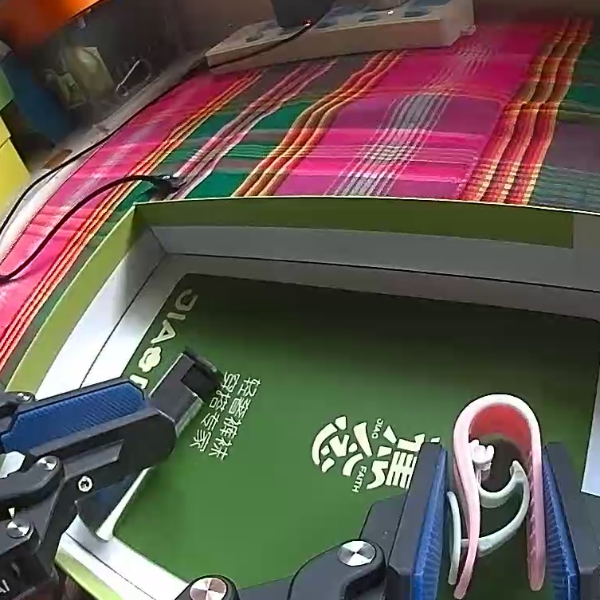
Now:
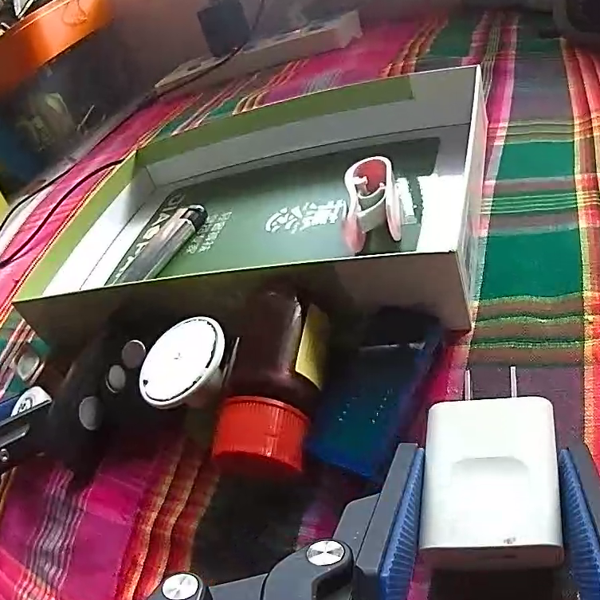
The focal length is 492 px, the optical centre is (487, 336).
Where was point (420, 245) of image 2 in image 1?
hidden
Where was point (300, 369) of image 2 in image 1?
out of view
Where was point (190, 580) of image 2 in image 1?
on the gripper
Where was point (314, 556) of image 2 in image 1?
on the gripper
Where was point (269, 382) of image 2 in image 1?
out of view
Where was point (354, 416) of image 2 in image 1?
out of view
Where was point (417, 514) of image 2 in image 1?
on the gripper
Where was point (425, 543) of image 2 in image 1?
on the gripper
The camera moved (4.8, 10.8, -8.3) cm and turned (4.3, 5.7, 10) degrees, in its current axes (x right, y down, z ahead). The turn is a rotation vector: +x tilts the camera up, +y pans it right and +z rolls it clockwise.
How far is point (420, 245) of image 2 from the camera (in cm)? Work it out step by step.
In image 1: hidden, so can't triangulate
Depth ≈ 19.3 cm
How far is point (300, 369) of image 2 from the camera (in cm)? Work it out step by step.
In image 1: out of view, so can't triangulate
Depth ≈ 13.2 cm
